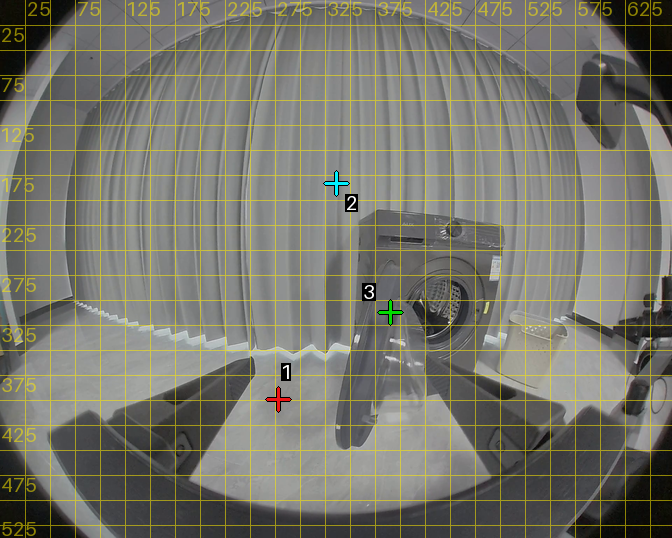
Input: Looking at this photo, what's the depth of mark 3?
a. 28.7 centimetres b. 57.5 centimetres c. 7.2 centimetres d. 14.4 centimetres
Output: a. 28.7 centimetres
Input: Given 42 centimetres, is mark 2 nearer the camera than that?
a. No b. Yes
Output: a. No
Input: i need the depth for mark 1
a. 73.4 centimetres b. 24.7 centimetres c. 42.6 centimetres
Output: a. 73.4 centimetres
